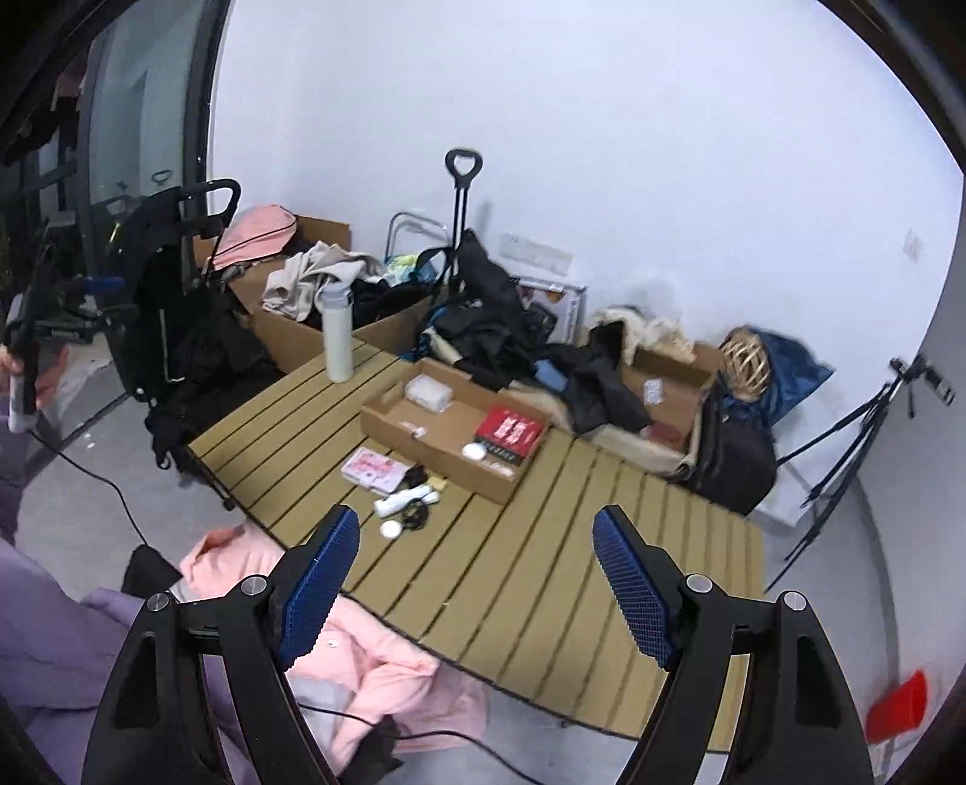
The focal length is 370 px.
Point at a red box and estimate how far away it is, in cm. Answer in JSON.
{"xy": [511, 434], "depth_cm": 71.0}
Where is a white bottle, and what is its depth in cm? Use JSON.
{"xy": [337, 333], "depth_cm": 72.5}
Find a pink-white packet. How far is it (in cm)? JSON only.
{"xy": [371, 468], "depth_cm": 61.9}
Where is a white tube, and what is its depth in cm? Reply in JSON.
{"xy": [403, 499], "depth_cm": 56.9}
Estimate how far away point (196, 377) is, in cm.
84.0
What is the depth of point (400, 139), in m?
1.121
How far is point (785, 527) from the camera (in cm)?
114.9
